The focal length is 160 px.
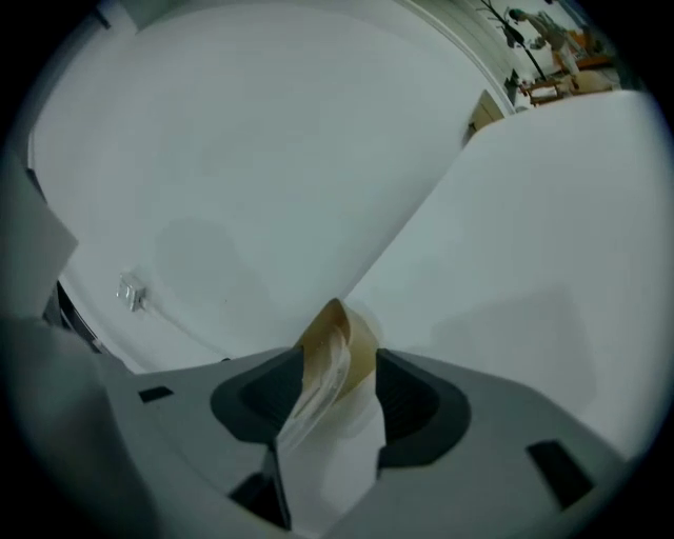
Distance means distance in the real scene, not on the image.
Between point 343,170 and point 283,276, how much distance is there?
0.300 m

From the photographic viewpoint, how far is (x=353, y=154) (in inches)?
13.76

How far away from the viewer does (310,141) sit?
0.319 m

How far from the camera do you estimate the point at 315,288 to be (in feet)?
1.301

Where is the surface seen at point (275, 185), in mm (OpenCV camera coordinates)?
(-143, -192, 324)

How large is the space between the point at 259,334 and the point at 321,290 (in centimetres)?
20.7

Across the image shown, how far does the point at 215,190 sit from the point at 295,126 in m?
0.243

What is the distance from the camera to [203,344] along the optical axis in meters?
0.347

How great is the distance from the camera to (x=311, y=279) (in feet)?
1.273

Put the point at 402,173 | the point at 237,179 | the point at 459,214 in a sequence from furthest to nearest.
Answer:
the point at 402,173 > the point at 237,179 > the point at 459,214

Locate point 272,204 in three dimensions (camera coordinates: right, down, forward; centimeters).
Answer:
(-15.0, -14.8, 33.2)

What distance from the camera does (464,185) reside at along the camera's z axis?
0.197 m

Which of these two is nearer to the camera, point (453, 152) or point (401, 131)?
point (401, 131)

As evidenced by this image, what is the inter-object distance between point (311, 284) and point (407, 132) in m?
0.532

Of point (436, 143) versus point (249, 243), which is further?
point (436, 143)

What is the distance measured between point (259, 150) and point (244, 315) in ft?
1.329

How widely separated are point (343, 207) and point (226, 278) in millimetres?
332

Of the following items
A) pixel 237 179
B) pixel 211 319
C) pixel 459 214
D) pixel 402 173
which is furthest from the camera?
pixel 402 173

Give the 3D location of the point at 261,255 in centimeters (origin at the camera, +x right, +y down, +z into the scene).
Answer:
(-17.8, -3.3, 34.8)

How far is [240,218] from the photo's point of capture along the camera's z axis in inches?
12.57

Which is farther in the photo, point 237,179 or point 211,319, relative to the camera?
point 211,319

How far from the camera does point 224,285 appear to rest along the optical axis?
1.107ft

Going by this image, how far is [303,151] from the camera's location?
32.1 cm
